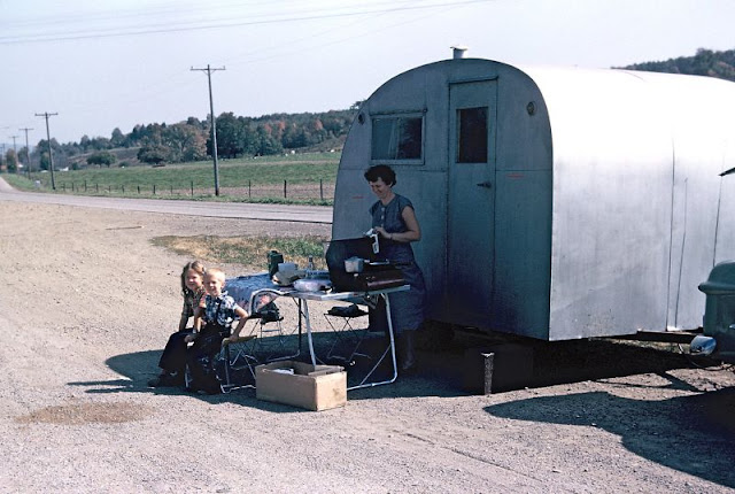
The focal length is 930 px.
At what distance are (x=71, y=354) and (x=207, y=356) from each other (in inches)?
90.2

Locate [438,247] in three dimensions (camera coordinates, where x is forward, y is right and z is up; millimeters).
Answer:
(8711, 663, -5)

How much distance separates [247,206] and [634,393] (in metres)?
28.7

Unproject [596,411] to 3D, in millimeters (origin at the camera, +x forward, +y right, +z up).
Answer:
(7105, 1754, -1261)

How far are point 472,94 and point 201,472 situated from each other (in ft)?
14.2

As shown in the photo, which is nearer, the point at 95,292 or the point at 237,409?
the point at 237,409

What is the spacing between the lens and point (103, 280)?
46.7ft

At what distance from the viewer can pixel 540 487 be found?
5402 mm

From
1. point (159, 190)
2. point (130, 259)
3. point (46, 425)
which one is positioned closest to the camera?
point (46, 425)

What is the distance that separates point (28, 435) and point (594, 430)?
13.1 ft

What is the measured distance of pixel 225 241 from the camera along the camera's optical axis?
20078 millimetres

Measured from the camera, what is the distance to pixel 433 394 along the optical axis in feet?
25.3

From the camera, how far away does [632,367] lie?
345 inches

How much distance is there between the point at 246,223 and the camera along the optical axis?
25.6 meters

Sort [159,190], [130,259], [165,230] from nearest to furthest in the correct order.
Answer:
1. [130,259]
2. [165,230]
3. [159,190]

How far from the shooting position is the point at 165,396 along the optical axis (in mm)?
7633

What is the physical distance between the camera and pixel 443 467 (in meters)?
5.79

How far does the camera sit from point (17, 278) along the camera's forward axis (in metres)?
14.6

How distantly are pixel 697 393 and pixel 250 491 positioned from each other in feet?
13.5

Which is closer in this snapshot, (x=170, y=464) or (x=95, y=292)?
(x=170, y=464)

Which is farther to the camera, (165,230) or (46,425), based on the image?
(165,230)

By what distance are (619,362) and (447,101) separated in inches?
119

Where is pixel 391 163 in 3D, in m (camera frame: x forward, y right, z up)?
(9.28, 0.24, 0.83)
